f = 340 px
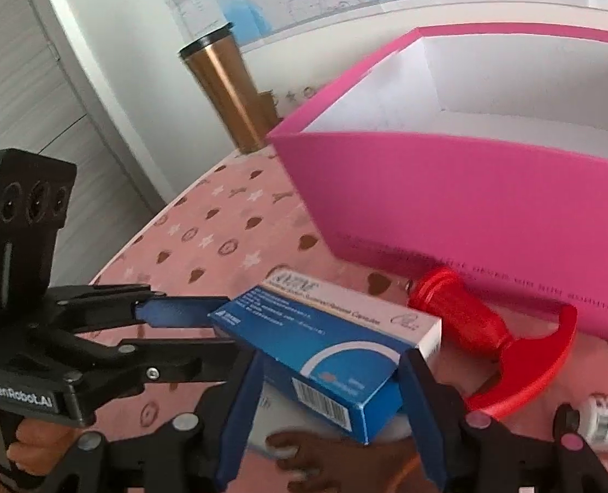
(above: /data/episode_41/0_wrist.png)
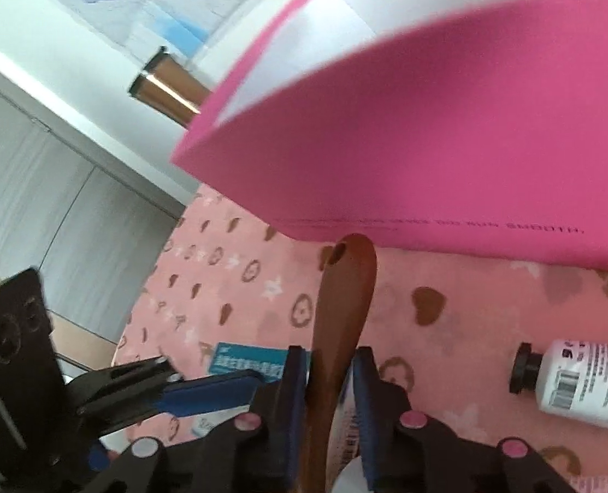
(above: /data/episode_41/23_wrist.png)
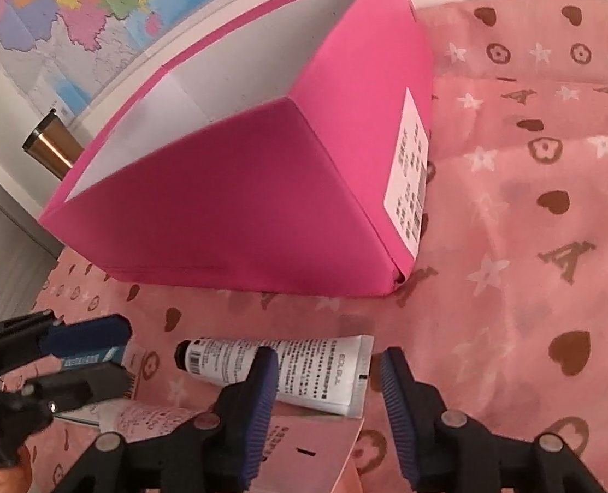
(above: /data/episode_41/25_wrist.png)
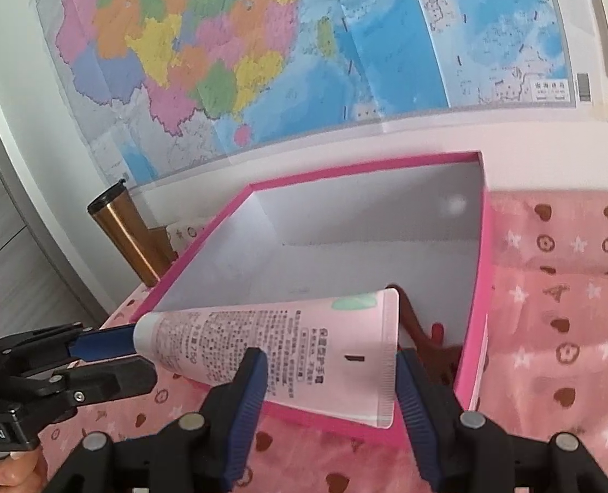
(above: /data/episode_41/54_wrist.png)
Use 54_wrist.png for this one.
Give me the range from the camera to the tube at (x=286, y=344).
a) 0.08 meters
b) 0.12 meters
b
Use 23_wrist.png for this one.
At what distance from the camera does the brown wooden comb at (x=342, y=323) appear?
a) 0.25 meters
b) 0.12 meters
b
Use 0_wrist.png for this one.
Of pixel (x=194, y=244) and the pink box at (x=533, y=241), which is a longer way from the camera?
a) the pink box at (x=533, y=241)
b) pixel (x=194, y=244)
b
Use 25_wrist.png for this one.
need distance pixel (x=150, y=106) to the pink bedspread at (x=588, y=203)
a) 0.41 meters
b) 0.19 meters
a
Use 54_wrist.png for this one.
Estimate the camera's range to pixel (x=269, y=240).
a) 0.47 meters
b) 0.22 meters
a
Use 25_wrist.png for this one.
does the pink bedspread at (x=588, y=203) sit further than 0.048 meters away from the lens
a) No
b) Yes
b
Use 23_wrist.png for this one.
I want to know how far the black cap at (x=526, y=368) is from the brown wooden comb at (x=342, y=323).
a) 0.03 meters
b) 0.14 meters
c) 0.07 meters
c
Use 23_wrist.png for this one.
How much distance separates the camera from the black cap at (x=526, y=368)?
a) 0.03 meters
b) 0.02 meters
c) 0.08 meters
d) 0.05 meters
c
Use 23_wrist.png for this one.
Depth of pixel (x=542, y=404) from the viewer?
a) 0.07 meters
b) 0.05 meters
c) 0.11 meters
a
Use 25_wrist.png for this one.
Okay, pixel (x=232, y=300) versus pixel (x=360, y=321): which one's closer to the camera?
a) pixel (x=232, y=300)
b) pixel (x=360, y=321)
b
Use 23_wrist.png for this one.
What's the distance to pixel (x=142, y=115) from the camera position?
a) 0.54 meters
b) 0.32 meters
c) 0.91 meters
c
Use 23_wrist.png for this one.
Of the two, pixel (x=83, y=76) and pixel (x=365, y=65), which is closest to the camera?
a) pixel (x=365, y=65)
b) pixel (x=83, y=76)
a
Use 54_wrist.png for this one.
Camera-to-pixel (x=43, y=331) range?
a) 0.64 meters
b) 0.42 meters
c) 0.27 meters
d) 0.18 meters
d
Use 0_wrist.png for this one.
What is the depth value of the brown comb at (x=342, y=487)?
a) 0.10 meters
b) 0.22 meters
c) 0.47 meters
a
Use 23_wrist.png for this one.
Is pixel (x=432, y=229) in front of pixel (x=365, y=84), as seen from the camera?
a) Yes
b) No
b
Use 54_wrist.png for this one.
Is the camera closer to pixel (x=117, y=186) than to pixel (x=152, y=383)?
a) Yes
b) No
b
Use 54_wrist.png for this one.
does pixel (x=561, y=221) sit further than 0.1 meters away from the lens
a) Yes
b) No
a
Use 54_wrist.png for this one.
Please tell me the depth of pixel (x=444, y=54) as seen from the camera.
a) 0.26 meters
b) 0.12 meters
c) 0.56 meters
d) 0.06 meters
a
